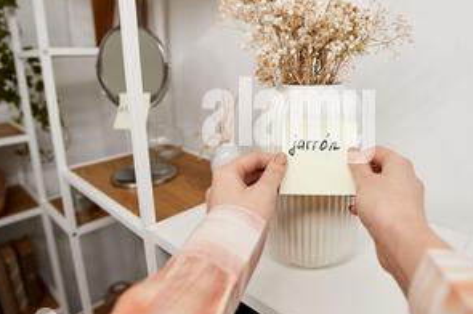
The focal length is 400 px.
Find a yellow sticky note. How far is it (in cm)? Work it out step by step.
Location: (319, 159)
Edge pixels: (302, 194), (337, 122)
Size in pixels = sqrt((337 - 302)**2 + (194 - 122)**2) = 80 px
Actual size ~ 8.3 cm
Distance from the camera = focal length * actual size / size in pixels = 400 * 8.3 / 80 = 41.5 cm
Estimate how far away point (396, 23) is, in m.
0.556
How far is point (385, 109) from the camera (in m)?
0.603
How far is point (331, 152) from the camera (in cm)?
41.7
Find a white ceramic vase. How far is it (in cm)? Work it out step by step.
Location: (310, 213)
Edge pixels: (291, 87), (318, 266)
Size in pixels = sqrt((318 - 291)**2 + (266 - 87)**2) = 181 px
Actual size ~ 20.5 cm
Distance from the camera = focal length * actual size / size in pixels = 400 * 20.5 / 181 = 45.3 cm
